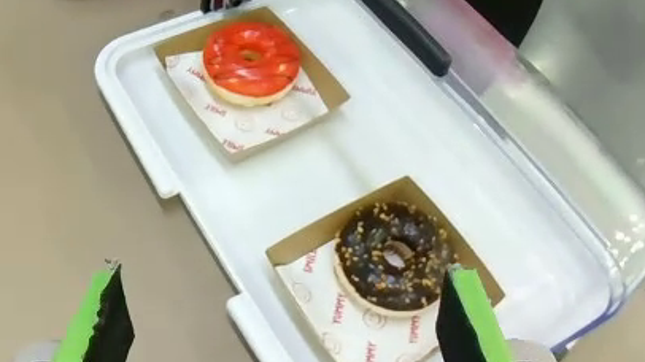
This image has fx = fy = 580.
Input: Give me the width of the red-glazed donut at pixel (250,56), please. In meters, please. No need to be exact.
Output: Around 0.09 meters, I'd say.
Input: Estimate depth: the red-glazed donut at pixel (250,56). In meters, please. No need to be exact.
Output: About 0.53 meters from the camera.
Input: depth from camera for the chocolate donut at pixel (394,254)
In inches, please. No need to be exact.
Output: Estimated at 17 inches.
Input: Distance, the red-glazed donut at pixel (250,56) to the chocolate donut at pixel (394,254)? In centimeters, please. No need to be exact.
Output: 22 centimeters
